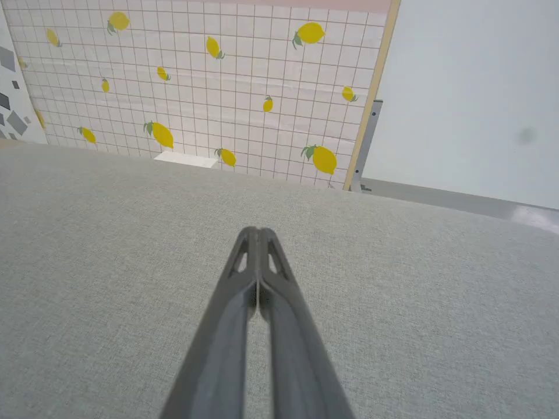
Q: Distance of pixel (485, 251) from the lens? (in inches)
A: I'd say 14.8 inches.
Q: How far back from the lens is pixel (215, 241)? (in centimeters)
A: Pixel (215, 241) sits about 32.2 centimeters away.
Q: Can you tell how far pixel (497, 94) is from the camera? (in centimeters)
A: Around 93.1 centimeters.
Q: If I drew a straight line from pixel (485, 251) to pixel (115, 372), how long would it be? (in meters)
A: Straight line: 0.418 meters.
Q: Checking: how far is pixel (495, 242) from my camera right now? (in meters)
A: About 0.396 meters from the camera.
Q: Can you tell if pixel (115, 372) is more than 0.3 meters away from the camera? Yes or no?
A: No.
